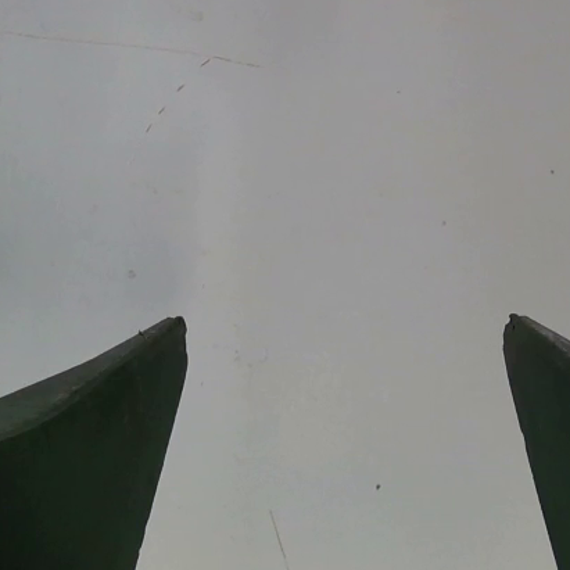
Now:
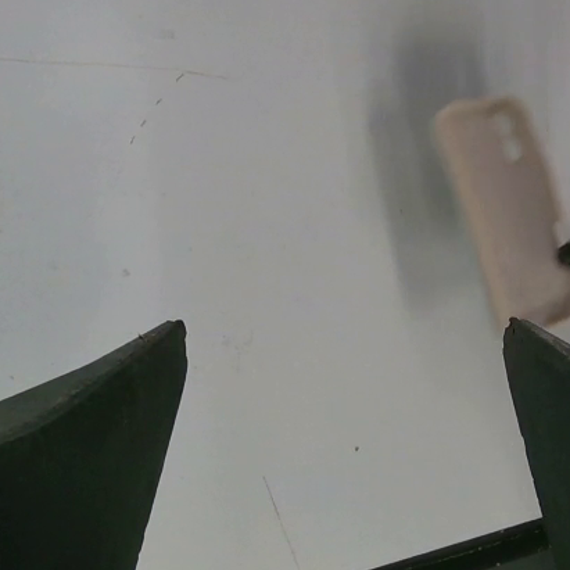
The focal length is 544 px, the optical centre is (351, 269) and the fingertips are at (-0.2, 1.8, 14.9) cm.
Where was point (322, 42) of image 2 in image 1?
[364, 31]
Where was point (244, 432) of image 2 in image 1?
[253, 459]
